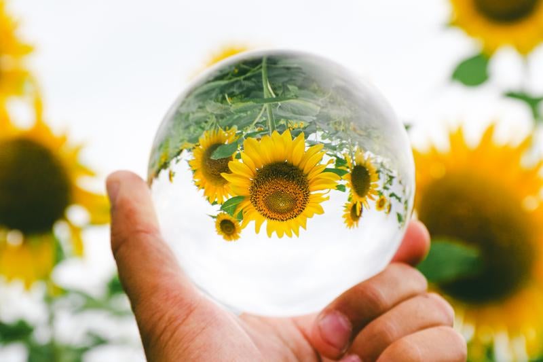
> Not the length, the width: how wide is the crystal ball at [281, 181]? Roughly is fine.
Approx. 8 cm.
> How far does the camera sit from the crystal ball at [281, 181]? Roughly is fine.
Approx. 26 cm.
